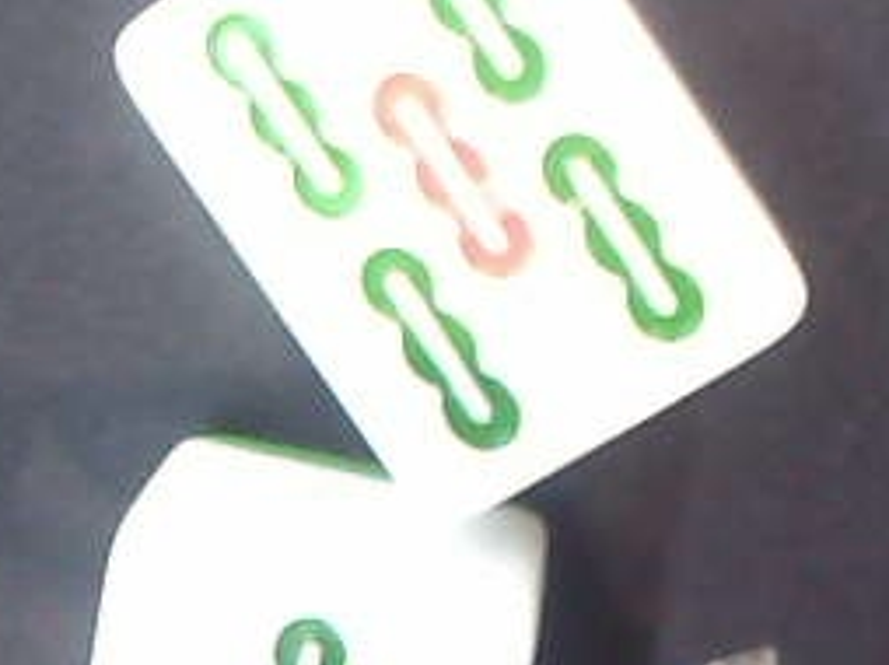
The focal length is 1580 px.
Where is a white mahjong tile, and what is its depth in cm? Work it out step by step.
Location: (414, 99)
Endpoints: (271, 293), (653, 45)
Span in pixels = √((653 − 271)² + (293 − 45)²) = 455 px
Physical span ≈ 3.3 cm
Distance = focal length × physical span / span in pixels = 1580 × 3.3 / 455 = 11.5 cm
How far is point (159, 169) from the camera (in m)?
0.138
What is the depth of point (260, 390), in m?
0.140
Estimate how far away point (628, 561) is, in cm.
13.9
